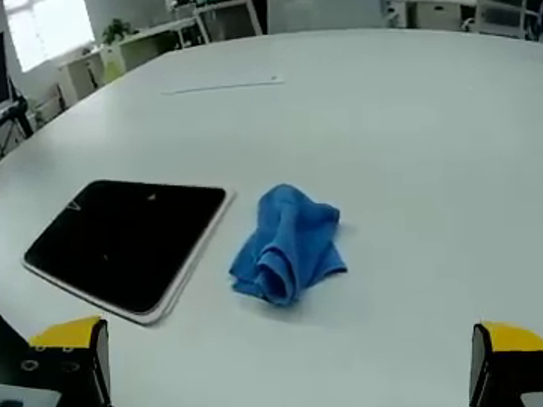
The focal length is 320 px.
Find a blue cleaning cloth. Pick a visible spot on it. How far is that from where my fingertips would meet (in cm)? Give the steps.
Where the fingertips would meet: at (297, 314), depth ≈ 12.8 cm
Blue cleaning cloth: at (288, 255), depth ≈ 19.7 cm
Forward = object depth − fingertip depth = 19.7 − 12.8 = 6.9 cm
Right of the fingertips ≈ 0.0 cm
Down from the fingertips ≈ -1.1 cm
Total distance = √(forward² + right² + down²) = √(6.9² + 0.0² + (-1.1)²) = 7.0 cm
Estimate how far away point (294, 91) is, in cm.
55.6
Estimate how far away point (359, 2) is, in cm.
107.3
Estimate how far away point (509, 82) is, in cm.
47.8
